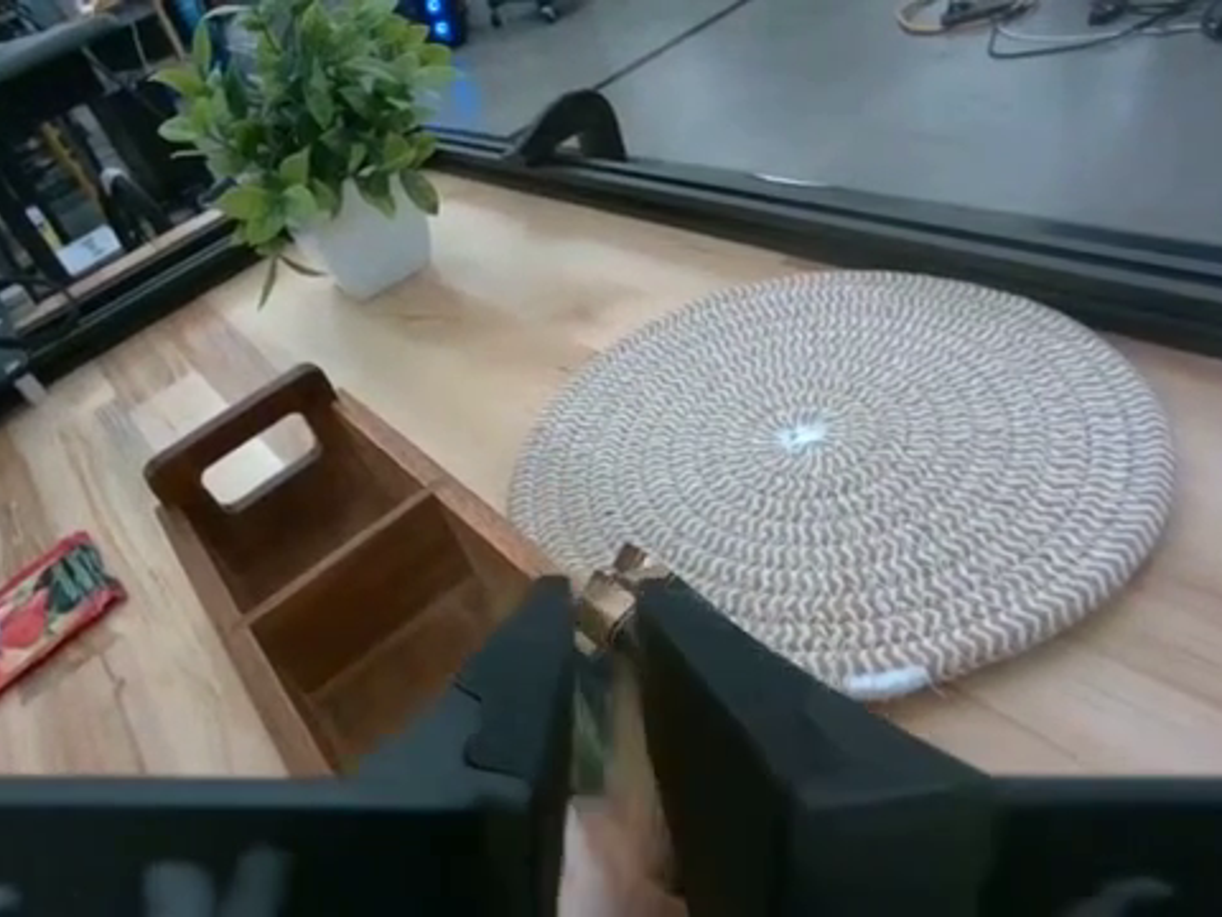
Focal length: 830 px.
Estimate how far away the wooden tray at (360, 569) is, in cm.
22.8
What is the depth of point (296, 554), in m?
0.305
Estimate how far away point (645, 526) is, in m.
0.265
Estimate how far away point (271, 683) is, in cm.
20.6
